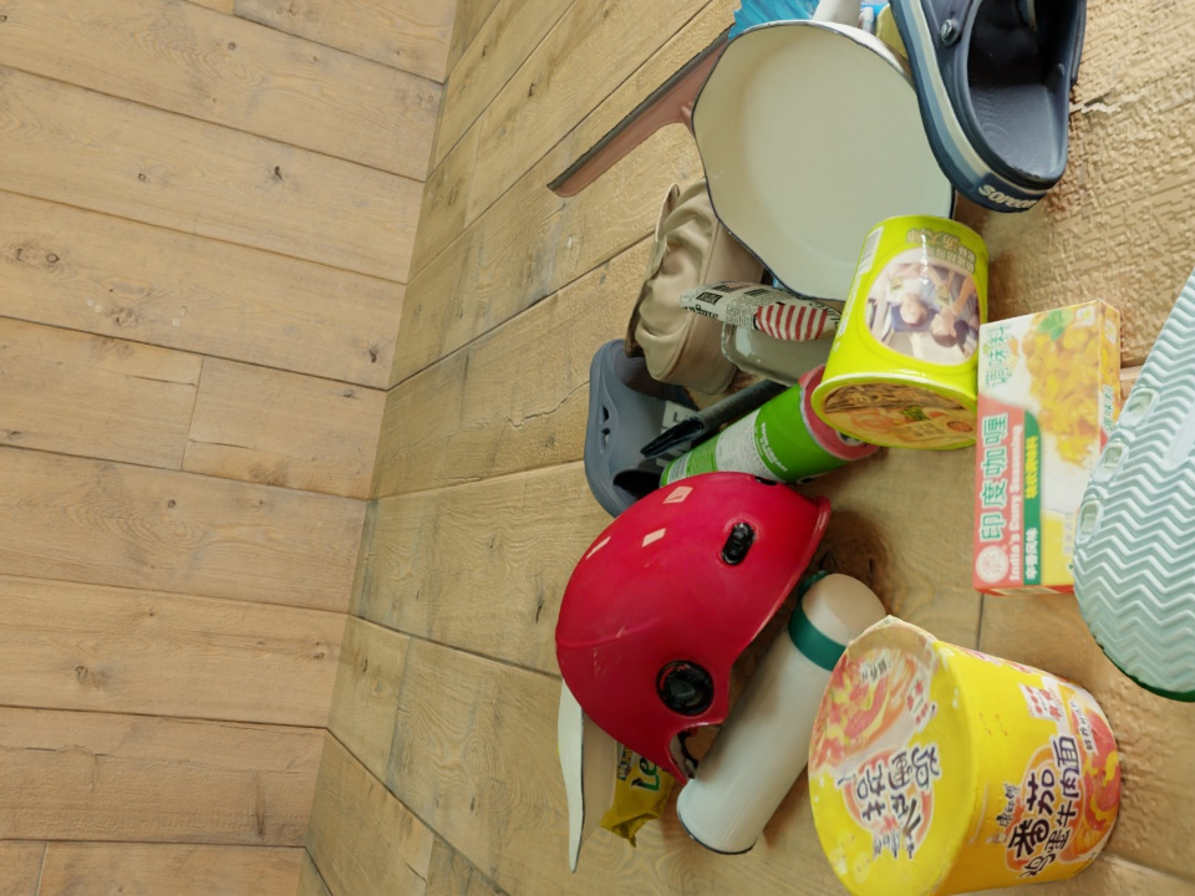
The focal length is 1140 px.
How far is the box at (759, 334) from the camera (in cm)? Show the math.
Endpoints: (679, 302), (830, 349)
Physical span ≈ 12.2 cm
Apparent span = √((830 − 679)² + (349 − 302)²) = 158 px
Depth = focal length × physical span / apparent span = 1140 × 12.2 / 158 = 88.0 cm
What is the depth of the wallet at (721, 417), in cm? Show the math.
Endpoints: (645, 457), (779, 382)
Physical span ≈ 12.9 cm
Apparent span = √((779 − 645)² + (457 − 382)²) = 154 px
Depth = focal length × physical span / apparent span = 1140 × 12.9 / 154 = 95.5 cm
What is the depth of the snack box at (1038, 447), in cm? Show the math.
Endpoints: (1054, 308), (1047, 591)
Physical span ≈ 15.6 cm
Apparent span = √((1054 − 1047)² + (591 − 308)²) = 283 px
Depth = focal length × physical span / apparent span = 1140 × 15.6 / 283 = 62.8 cm
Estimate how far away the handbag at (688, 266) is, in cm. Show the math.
Endpoints: (704, 179), (648, 373)
Physical span ≈ 18.2 cm
Apparent span = √((704 − 648)² + (373 − 179)²) = 202 px
Depth = focal length × physical span / apparent span = 1140 × 18.2 / 202 = 102.7 cm
